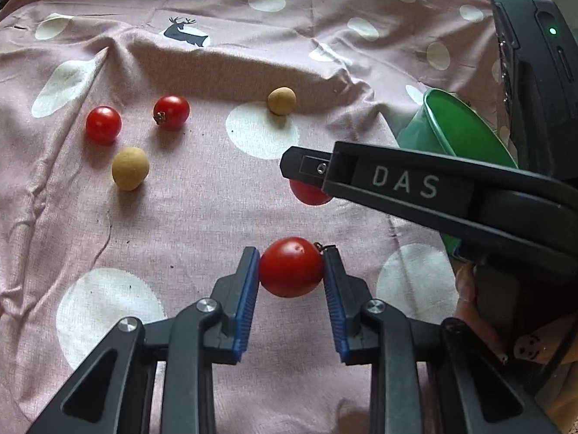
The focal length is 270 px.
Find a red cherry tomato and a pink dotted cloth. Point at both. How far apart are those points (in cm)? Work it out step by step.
Red cherry tomato: at (291, 274), depth ≈ 10.5 cm
Pink dotted cloth: at (189, 234), depth ≈ 15.2 cm
Offset across the image ≈ 6.3 cm
Depth offset = 15.2 - 10.5 = 4.7 cm
Straight-line distance = √(offset across the image² + depth offset²) = √(6.3² + 4.7²) = 7.9 cm
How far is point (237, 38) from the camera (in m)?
0.30
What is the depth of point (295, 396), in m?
0.11
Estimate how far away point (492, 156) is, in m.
0.29
